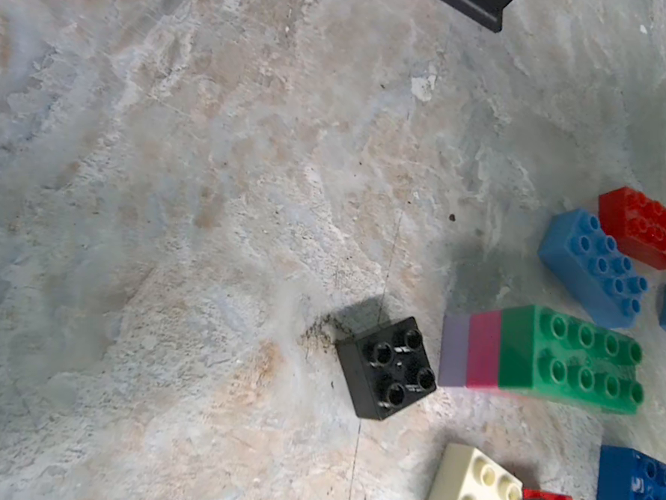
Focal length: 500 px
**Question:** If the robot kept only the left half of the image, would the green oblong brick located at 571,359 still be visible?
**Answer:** no

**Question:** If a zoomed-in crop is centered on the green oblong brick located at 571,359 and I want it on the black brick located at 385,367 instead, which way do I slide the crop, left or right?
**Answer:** left

